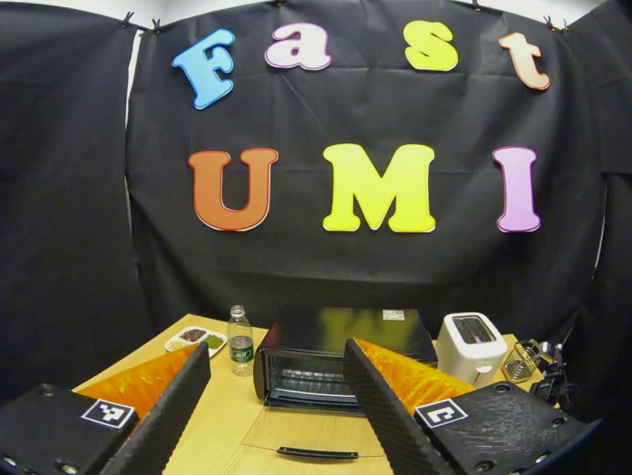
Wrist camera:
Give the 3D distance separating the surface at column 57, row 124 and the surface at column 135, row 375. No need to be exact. 38 inches
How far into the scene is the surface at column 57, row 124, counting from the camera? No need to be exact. 22 inches
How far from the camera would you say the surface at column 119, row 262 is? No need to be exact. 33 inches
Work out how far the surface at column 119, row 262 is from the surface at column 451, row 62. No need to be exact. 54 inches
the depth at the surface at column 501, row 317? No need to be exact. 31 inches
